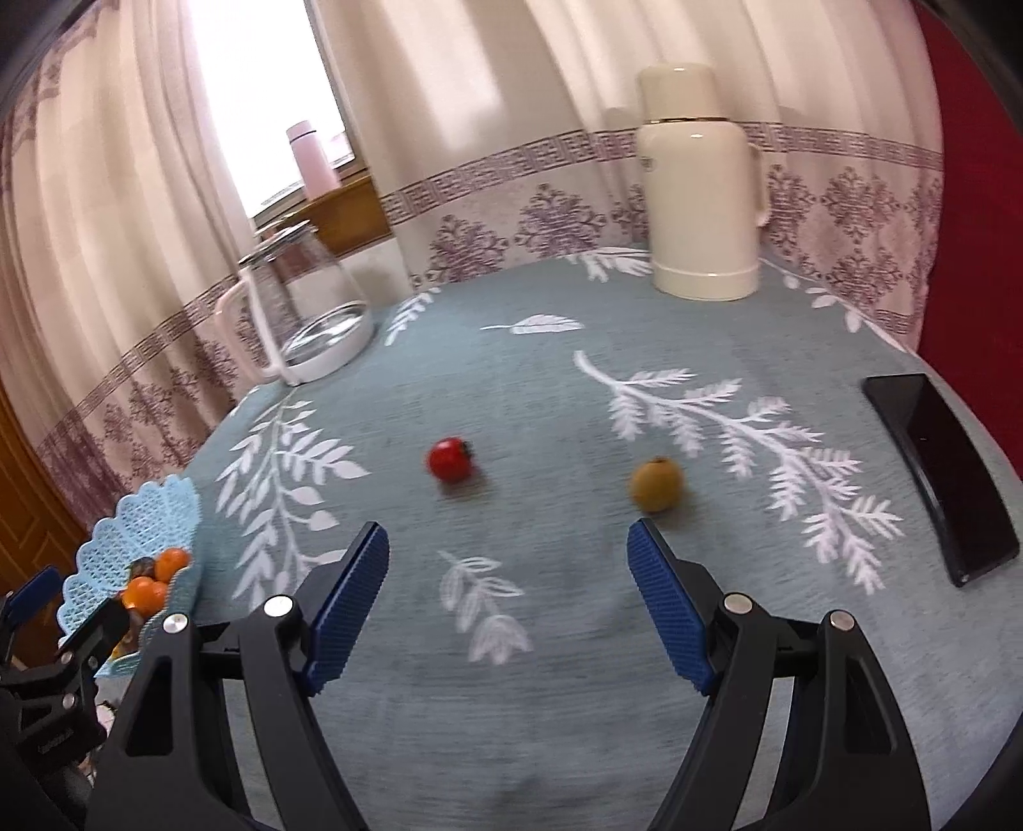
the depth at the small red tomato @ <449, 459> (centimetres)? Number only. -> 24.2
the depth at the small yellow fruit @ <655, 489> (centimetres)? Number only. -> 18.4
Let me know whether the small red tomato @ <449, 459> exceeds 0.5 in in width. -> yes
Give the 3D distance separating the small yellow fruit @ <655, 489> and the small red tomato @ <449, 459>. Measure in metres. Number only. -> 0.125
